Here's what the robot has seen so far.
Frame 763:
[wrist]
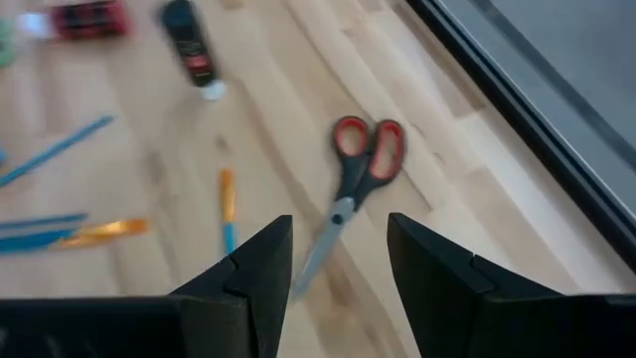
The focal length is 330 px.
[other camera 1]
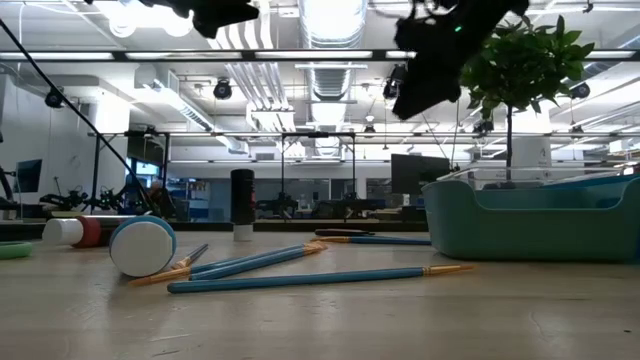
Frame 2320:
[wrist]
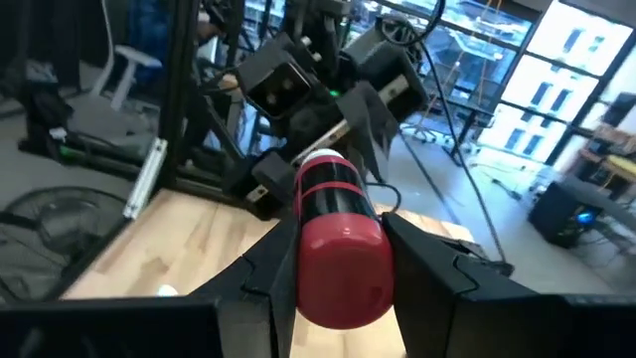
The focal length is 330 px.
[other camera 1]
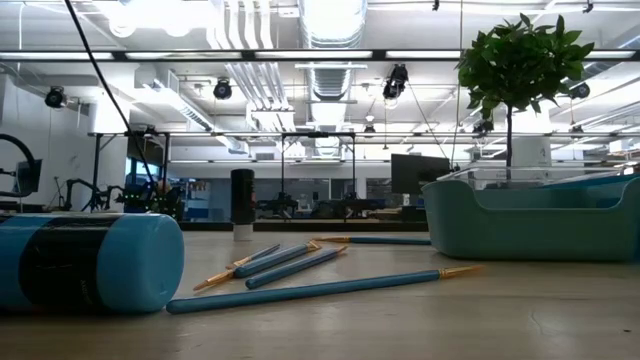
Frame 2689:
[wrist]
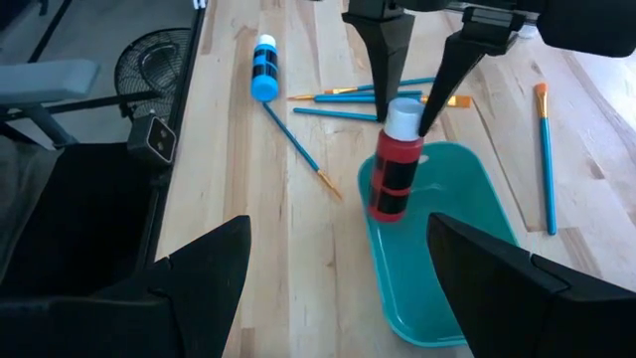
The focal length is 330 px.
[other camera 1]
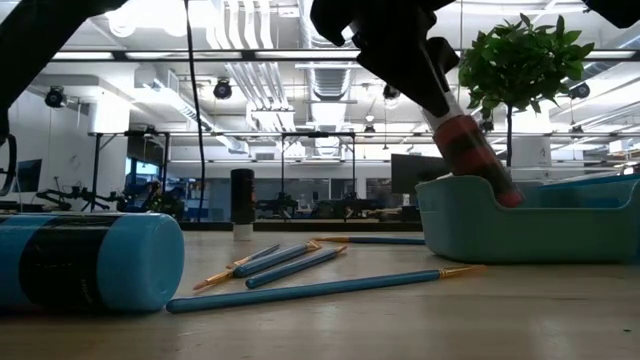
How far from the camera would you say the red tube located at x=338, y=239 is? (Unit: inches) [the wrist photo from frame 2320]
3.4
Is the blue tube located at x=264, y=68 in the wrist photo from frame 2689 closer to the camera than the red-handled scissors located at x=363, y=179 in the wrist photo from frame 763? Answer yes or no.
no
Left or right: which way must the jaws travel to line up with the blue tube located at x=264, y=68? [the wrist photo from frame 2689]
left
